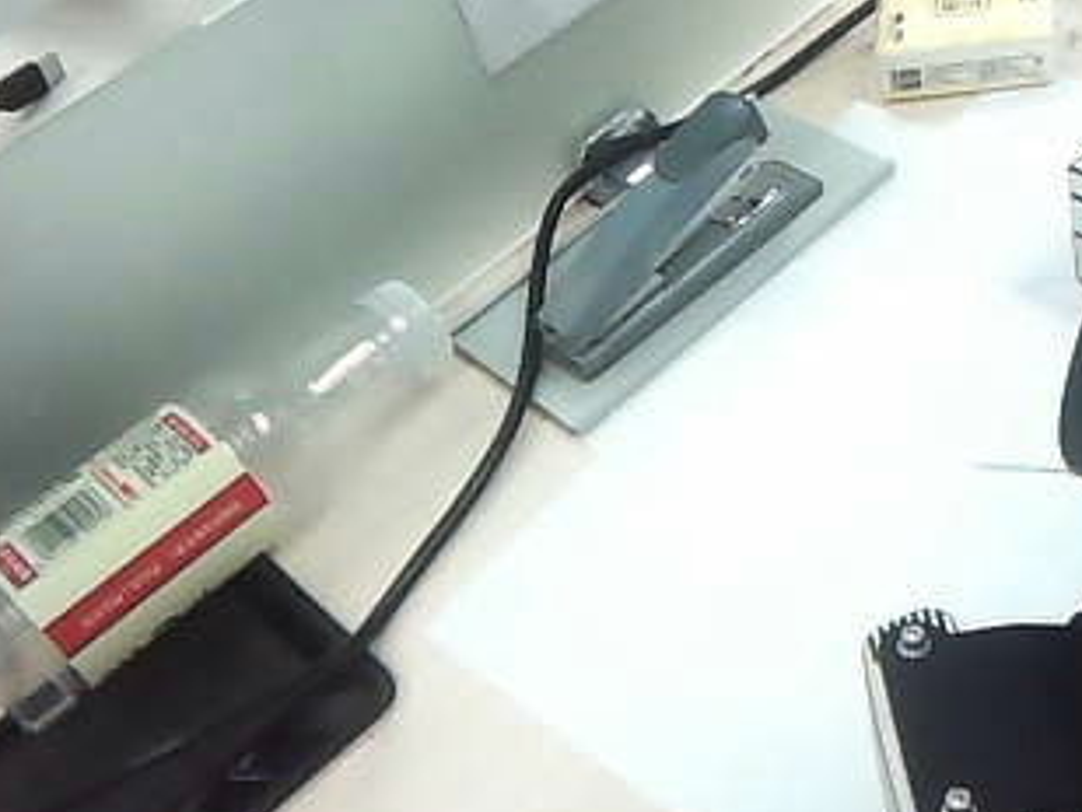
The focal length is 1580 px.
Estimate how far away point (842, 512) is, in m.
0.558
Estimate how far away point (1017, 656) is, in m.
0.340
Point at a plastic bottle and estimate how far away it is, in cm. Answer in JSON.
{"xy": [75, 586], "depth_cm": 53.4}
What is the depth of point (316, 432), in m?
0.599
